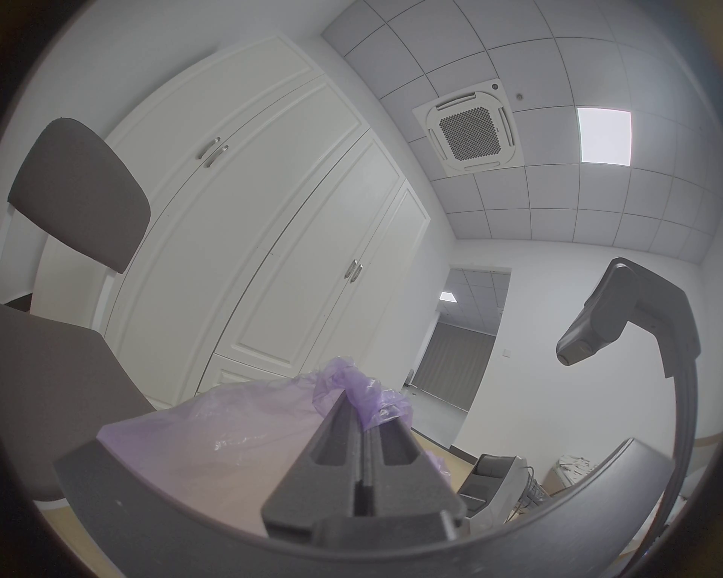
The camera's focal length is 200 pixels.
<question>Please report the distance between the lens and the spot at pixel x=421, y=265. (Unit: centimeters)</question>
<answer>237.9 cm</answer>
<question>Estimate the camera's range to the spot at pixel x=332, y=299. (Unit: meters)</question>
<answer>0.935 m</answer>
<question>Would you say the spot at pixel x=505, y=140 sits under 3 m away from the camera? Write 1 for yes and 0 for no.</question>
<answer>1</answer>
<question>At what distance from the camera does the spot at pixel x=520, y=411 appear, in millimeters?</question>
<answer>1437 mm</answer>
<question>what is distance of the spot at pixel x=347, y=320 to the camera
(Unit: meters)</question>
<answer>1.015 m</answer>
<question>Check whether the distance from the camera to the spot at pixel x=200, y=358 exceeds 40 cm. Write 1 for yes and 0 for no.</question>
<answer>1</answer>
